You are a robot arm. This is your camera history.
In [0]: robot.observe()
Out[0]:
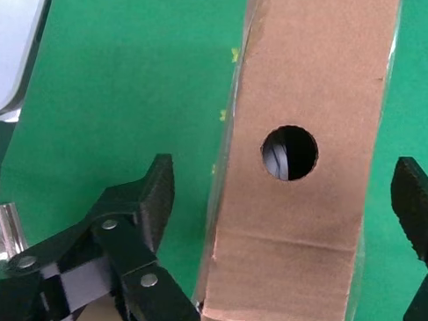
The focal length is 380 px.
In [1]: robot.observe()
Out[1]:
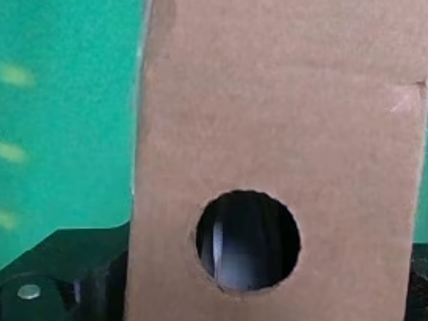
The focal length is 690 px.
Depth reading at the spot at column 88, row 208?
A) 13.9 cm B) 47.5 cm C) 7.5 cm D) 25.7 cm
B)
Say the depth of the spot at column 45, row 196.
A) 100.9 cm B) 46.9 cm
B)
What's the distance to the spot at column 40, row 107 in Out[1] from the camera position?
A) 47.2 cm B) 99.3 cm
A)
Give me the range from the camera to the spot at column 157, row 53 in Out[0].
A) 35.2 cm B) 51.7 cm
A)
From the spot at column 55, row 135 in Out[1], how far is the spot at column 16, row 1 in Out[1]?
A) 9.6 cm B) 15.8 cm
A)
